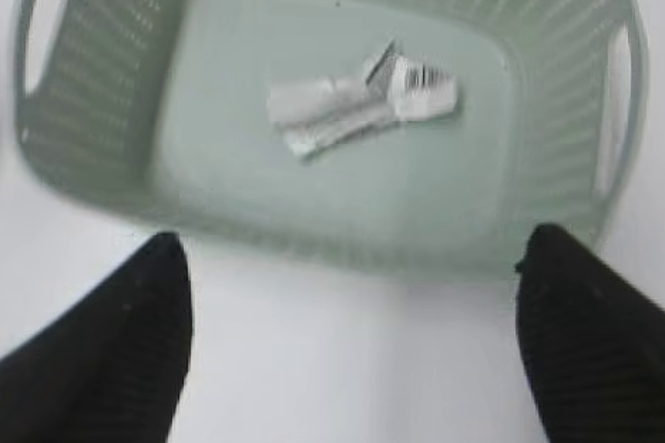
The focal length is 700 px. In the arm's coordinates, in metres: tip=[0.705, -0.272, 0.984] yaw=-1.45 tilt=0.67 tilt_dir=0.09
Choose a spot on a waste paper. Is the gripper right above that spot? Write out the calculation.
Waste paper: at (362, 100)
Where the gripper would land: (339, 304)
Gap right in the image ≈ 0.011 m
Gap up in the image ≈ 0.088 m
Image right, in the arm's axes = (cos(yaw), sin(yaw)) = (cos(-1.45), sin(-1.45)) = (0.121, -0.993)
Image up, in the arm's axes = (-sin(yaw), cos(yaw)) = (0.993, 0.121)
Move = gap right × image right + gap up × image up = 0.011 × (0.121, -0.993) + 0.088 × (0.993, 0.121) = (0.089, 0.000) m
Goal = tip + move = (0.705, -0.272) + (0.089, 0.000) = (0.794, -0.272) m
Length of the move = √(0.089² + 0.000²) = 0.089 m
Lined up (within 0.02 m)? 0.089 ≥ 0.02, so no
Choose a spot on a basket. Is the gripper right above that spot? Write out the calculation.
Basket: at (91, 39)
Where the gripper would land: (339, 304)
Gap right in the image ≈ -0.095 m
Gap up in the image ≈ 0.098 m
Image right, in the arm's axes = (cos(yaw), sin(yaw)) = (cos(-1.45), sin(-1.45)) = (0.121, -0.993)
Image up, in the arm's axes = (-sin(yaw), cos(yaw)) = (0.993, 0.121)
Move = gap right × image right + gap up × image up = -0.095 × (0.121, -0.993) + 0.098 × (0.993, 0.121) = (0.086, 0.106) m
Goal = tip + move = (0.705, -0.272) + (0.086, 0.106) = (0.791, -0.166) m
Length of the move = √(0.086² + 0.106²) = 0.136 m
Lined up (within 0.02 m)? 0.136 ≥ 0.02, so no
